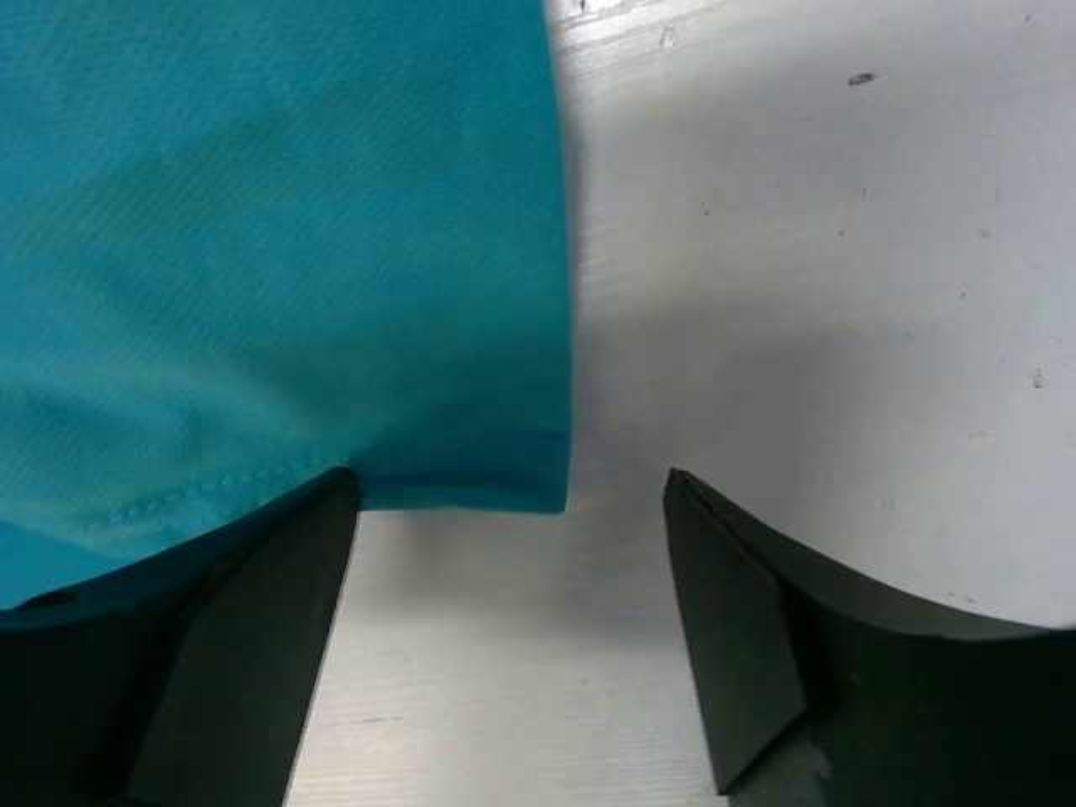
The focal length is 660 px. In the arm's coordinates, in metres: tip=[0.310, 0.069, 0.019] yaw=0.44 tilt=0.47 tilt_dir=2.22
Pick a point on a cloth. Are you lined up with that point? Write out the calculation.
Cloth: pixel (286, 231)
Spot straight below the gripper: (512, 479)
Gap right in the picture ≈ -0.042 m
Gap up in the picture ≈ 0.056 m
Picture right, in the arm's axes = (cos(yaw), sin(yaw)) = (cos(0.44), sin(0.44)) = (0.905, 0.426)
Picture up, in the arm's axes = (-sin(yaw), cos(yaw)) = (-0.426, 0.905)
Move = gap right × picture right + gap up × picture up = -0.042 × (0.905, 0.426) + 0.056 × (-0.426, 0.905) = (-0.062, 0.033) m
Target = tip + move = (0.310, 0.069) + (-0.062, 0.033) = (0.248, 0.102) m
Length of the move = √((-0.062)² + 0.033²) = 0.070 m
Lined up (within 0.02 m)? 0.070 ≥ 0.02, so no
